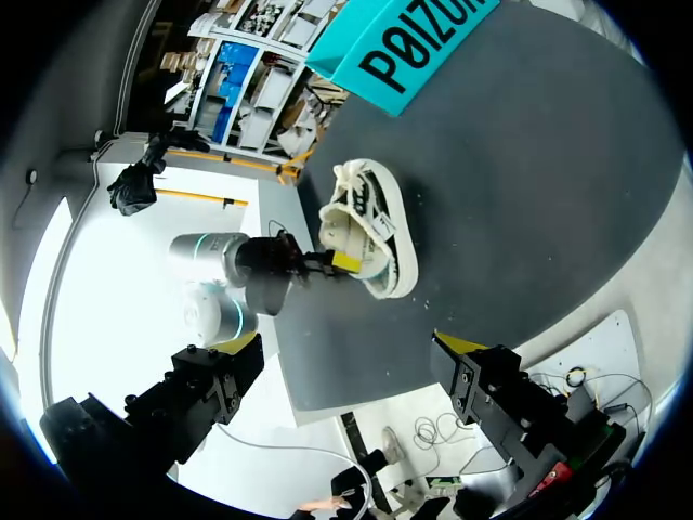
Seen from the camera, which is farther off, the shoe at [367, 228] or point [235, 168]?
point [235, 168]
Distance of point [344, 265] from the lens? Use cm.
30.6 centimeters
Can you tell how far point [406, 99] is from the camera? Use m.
0.342 meters
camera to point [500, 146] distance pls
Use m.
0.220 meters
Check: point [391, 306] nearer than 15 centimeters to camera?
no
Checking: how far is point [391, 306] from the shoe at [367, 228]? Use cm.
13.9 centimeters
